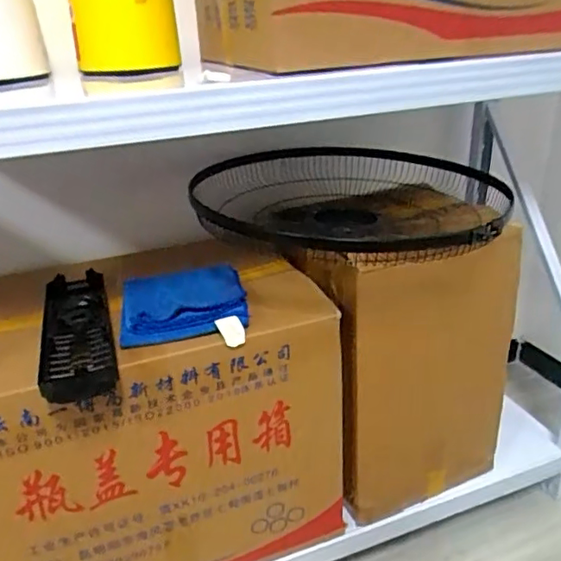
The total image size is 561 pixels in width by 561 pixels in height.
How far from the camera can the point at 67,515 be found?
2.528 feet

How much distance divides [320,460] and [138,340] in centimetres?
36.1

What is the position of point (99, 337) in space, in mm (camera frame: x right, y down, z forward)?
(-253, 80, 776)

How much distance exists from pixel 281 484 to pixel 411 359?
0.297m

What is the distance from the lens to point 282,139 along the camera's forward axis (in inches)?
38.75

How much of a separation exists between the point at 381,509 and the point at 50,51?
959 millimetres

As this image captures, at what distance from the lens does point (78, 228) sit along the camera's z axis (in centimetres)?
106.4

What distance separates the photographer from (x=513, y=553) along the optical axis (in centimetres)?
109.4

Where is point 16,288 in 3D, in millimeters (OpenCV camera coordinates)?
(-492, 15, 1036)

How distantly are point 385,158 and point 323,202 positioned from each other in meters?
0.186

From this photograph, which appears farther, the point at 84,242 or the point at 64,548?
the point at 84,242

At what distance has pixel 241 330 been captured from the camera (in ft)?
2.486

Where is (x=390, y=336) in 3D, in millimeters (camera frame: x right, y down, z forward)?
(178, 90, 897)

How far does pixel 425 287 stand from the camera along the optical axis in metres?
0.851

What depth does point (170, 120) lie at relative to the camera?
610mm

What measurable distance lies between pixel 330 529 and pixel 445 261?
0.514m

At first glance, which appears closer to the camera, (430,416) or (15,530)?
(15,530)

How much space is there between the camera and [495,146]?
1206 millimetres

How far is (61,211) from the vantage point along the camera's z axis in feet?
3.445

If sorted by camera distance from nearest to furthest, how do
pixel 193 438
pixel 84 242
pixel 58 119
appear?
pixel 58 119 < pixel 193 438 < pixel 84 242

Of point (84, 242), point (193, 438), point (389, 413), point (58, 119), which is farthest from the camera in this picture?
point (84, 242)

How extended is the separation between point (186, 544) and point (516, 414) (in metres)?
0.773
